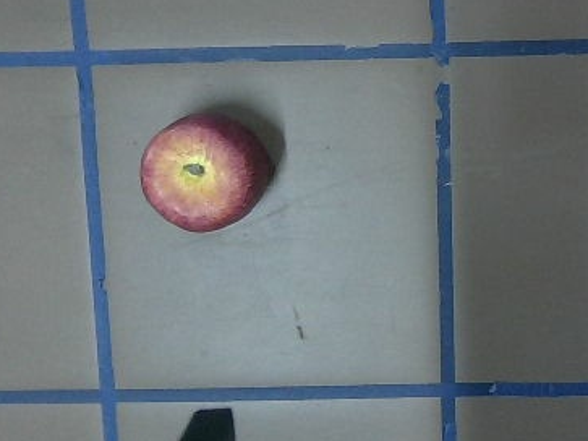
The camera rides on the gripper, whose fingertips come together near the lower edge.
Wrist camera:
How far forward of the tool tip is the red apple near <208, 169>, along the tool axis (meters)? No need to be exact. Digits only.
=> 0.29
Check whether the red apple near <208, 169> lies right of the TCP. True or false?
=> False
